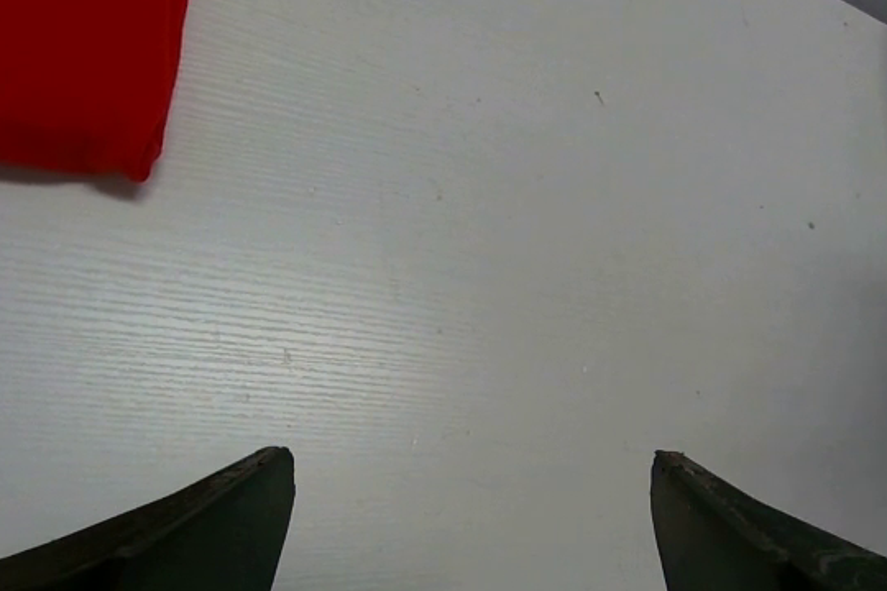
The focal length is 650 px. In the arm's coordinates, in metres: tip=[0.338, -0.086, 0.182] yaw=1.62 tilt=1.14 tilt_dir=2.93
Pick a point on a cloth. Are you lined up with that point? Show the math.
Cloth: pixel (79, 66)
Spot straight below the gripper: (302, 488)
Offset right in the picture: about -0.103 m
Offset up in the picture: about 0.160 m
Picture right, in the arm's axes = (cos(yaw), sin(yaw)) = (cos(1.62), sin(1.62)) = (-0.049, 0.999)
Picture up, in the arm's axes = (-sin(yaw), cos(yaw)) = (-0.999, -0.049)
Move = offset right * picture right + offset up * picture up = -0.103 * (-0.049, 0.999) + 0.160 * (-0.999, -0.049) = (-0.155, -0.111) m
Target = tip + move = (0.338, -0.086) + (-0.155, -0.111) = (0.183, -0.197) m
Length of the move = sqrt((-0.155)^2 + (-0.111)^2) = 0.191 m
Lined up (within 0.02 m)? 0.191 >= 0.02, so no
